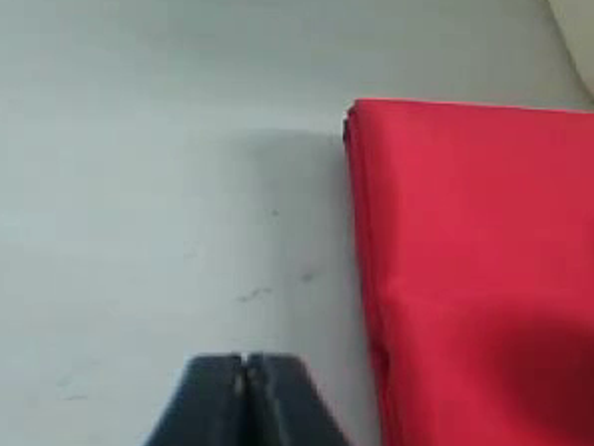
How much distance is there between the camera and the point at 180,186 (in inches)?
17.38

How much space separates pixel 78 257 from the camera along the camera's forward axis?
0.400 meters

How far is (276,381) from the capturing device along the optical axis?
0.108 metres

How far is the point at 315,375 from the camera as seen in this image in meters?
0.358

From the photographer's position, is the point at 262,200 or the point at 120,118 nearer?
the point at 262,200

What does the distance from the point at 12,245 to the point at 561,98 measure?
0.289m

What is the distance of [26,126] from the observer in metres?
0.472

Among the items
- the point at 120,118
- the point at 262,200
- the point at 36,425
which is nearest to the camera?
the point at 36,425

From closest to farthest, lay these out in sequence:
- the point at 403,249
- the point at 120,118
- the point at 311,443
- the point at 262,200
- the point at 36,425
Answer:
the point at 311,443 → the point at 36,425 → the point at 403,249 → the point at 262,200 → the point at 120,118

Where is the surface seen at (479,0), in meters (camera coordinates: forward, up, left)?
(0.601, 0.136, -0.111)

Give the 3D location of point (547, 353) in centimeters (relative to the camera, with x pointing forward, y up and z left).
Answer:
(34.4, -4.4, -8.5)

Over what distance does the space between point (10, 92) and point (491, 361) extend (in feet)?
0.940

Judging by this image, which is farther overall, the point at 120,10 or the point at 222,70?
the point at 120,10

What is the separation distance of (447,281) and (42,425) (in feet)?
0.501

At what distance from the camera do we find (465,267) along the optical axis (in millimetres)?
374

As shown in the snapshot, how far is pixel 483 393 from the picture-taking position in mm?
327

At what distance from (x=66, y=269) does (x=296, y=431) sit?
0.312 meters

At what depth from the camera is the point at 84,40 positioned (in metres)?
0.538

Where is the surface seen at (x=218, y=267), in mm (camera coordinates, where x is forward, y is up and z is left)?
(401, -18, 32)

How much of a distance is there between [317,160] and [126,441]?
18.0 cm

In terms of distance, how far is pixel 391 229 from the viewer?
38.7 centimetres

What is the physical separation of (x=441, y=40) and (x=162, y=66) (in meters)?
0.160

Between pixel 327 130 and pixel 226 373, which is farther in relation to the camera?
pixel 327 130
